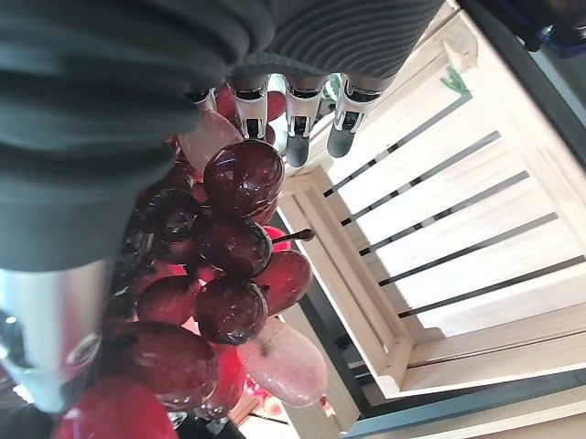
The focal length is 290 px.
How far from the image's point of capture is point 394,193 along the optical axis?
0.58 meters

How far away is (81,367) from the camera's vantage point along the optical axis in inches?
2.64

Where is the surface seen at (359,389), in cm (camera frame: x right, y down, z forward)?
(15.6, 29.7, 57.0)

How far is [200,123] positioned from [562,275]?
600mm

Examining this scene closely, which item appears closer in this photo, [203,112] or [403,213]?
[203,112]

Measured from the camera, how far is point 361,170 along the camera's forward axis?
60.5 cm

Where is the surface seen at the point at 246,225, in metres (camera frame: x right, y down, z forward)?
(-0.010, -0.003, 0.098)

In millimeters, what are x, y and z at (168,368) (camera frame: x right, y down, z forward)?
(-31, 38, 84)

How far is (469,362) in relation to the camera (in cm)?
48.2

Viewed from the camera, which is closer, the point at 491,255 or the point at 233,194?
the point at 233,194

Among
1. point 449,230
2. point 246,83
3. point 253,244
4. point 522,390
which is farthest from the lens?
point 449,230

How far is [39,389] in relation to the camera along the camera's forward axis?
0.06 meters

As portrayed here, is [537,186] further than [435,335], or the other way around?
[435,335]

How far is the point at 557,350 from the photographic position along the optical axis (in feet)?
1.33

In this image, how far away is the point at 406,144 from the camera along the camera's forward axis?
1.786ft

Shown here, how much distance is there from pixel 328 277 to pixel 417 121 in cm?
32.4

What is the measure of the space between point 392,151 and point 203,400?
56.6 cm

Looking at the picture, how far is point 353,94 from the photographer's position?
13.4cm

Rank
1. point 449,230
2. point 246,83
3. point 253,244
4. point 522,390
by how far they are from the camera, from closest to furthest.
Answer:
point 253,244, point 246,83, point 522,390, point 449,230

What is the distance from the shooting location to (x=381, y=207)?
601 millimetres

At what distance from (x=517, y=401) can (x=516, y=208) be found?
0.963ft

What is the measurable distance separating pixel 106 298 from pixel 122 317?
3.4 centimetres

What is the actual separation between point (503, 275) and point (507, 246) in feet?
0.17
